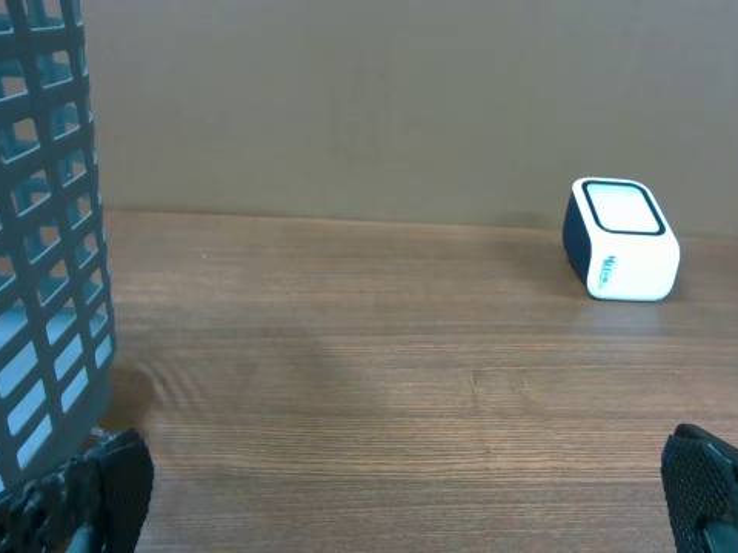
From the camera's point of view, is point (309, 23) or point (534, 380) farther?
point (309, 23)

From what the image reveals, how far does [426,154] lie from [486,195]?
0.302 feet

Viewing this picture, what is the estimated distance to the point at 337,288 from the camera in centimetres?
48.6

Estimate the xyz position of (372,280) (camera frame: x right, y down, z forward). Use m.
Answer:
(0.005, 0.004, 0.499)

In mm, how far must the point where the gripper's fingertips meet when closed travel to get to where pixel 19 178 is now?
213

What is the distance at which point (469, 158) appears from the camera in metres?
0.587

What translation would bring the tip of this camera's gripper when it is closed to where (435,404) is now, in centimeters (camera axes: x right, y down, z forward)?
(4.0, 5.7, 25.5)

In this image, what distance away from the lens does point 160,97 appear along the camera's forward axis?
0.568m

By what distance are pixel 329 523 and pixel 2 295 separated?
18.8cm

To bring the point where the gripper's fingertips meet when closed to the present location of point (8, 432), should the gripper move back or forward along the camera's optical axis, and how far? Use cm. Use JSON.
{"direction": "forward", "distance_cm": 13.5}

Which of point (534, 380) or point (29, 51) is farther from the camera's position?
point (534, 380)

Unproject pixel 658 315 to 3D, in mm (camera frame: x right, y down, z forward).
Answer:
(277, 38, 453)

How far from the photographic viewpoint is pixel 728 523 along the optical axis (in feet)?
0.233

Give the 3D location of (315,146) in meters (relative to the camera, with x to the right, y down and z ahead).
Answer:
(-0.060, -0.151, 0.589)

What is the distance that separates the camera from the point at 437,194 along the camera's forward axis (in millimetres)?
611

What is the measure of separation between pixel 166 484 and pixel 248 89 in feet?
1.377

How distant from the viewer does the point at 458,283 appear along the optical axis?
497 mm

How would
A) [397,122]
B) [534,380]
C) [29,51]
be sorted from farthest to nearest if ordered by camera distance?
[397,122] → [534,380] → [29,51]

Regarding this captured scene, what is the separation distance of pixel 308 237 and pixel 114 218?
23.1 cm

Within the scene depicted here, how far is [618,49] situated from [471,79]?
164 millimetres

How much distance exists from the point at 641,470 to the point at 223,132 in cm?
52.7

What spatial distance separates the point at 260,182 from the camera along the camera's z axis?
0.614 metres

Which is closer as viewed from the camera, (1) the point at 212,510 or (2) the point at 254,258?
(1) the point at 212,510

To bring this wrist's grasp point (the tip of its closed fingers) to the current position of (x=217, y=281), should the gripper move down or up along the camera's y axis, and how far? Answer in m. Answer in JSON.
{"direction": "up", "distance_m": 0.029}

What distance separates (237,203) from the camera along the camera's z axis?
629 mm

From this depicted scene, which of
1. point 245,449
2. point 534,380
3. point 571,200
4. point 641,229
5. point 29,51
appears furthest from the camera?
point 571,200

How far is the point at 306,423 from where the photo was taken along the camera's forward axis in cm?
33.5
